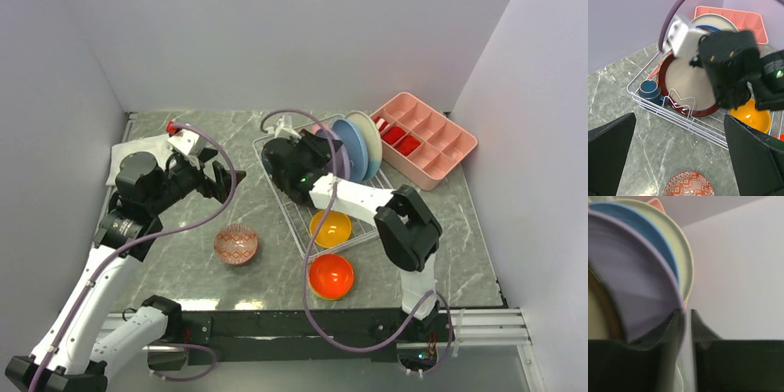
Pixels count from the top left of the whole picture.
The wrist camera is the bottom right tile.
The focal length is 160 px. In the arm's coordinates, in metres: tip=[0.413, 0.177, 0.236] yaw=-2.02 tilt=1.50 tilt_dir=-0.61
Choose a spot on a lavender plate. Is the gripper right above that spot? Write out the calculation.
Lavender plate: at (634, 285)
Where the gripper would land: (625, 323)
Gap right in the image ≈ -0.016 m (as if seen from straight overhead; perspective puts the point's pixel right of the landing spot)
Gap up in the image ≈ 0.035 m
Image right, in the arm's axes = (cos(yaw), sin(yaw)) = (cos(-2.02), sin(-2.02)) = (-0.434, -0.901)
Image up, in the arm's axes = (-sin(yaw), cos(yaw)) = (0.901, -0.434)
Move = gap right * image right + gap up * image up = -0.016 * (-0.434, -0.901) + 0.035 * (0.901, -0.434) = (0.038, -0.001) m
New position = tip + move = (0.413, 0.177) + (0.038, -0.001) = (0.451, 0.176) m
Length of the move = sqrt(0.038^2 + (-0.001)^2) = 0.038 m
Lined up (within 0.02 m)? 0.038 >= 0.02, so no
